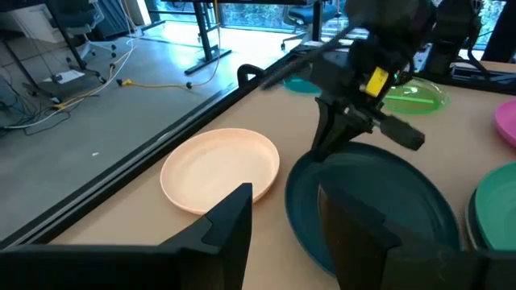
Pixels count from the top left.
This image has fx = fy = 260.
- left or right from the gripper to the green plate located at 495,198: right
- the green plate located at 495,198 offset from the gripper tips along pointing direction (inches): 7.1
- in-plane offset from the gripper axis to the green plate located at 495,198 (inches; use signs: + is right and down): 10.9, 4.4
